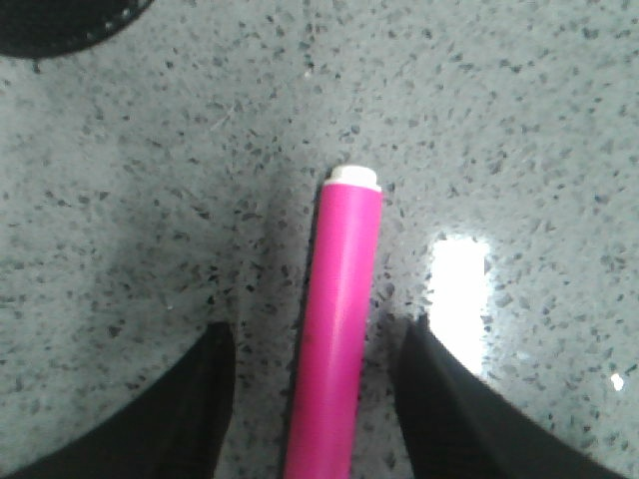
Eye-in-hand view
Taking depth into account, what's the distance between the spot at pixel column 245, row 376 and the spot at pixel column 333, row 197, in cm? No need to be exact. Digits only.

5

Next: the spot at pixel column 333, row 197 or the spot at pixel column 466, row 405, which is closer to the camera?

spot at pixel column 466, row 405

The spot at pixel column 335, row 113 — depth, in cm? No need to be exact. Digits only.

14

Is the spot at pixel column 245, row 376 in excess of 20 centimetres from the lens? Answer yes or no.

no

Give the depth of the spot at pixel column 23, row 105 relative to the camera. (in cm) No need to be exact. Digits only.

14

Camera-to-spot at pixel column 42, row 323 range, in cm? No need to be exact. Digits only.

14

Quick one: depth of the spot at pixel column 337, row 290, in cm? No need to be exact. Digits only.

11

